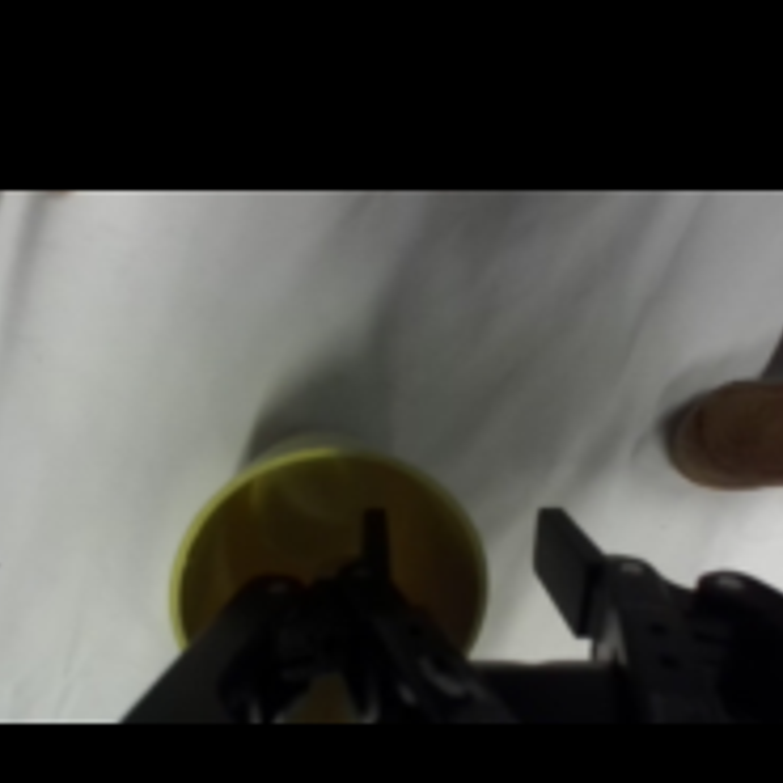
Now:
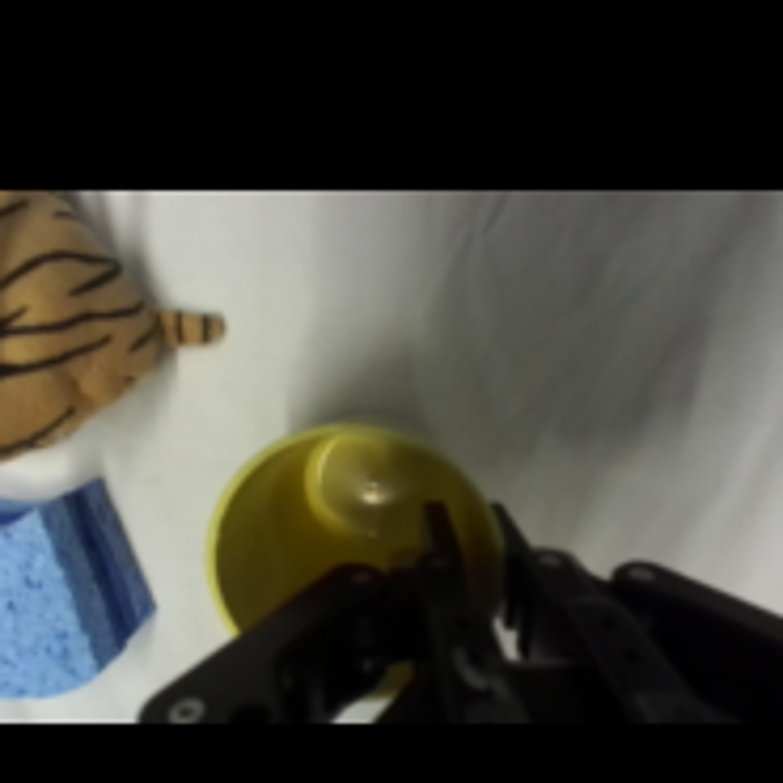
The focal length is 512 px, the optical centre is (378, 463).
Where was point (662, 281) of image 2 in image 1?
[527, 301]
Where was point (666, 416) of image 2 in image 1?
[499, 428]
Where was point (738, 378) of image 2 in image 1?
[564, 412]
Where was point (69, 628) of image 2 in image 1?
out of view
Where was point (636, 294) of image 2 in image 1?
[504, 305]
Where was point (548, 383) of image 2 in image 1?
[405, 362]
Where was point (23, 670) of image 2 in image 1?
out of view
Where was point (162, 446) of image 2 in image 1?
out of view
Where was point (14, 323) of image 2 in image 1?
out of view
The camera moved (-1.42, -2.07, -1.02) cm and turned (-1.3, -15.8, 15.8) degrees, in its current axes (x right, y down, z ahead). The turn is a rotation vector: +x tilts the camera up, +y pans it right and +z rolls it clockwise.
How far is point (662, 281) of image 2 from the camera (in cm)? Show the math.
Match in image 1: (527, 301)
Lens distortion: small
With the camera's turn undone = (527, 301) rotated by (1.3, 15.8, -15.8) degrees = (637, 208)
Shift in y = 208 - 281 = -73 px
Pixels from centre = 208 - 463 = -255 px
Depth = (focal length * move down - pixels from centre * move ahead) / shift = (512 * (-2.07) - (-255) * (-1.02)) / (-73) = (-1059.84 - 260.1) / (-73) = -1319.94 / (-73) = 18.1 cm
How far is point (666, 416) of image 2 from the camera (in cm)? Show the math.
Match in image 1: (499, 428)
Lens distortion: small
With the camera's turn undone = (499, 428) rotated by (1.3, 15.8, -15.8) degrees = (643, 356)
Shift in y = 356 - 416 = -60 px
Pixels from centre = 356 - 463 = -107 px
Depth = (focal length * move down - pixels from centre * move ahead) / shift = (512 * (-2.07) - (-107) * (-1.02)) / (-60) = (-1059.84 - 109.14) / (-60) = -1168.98 / (-60) = 19.5 cm
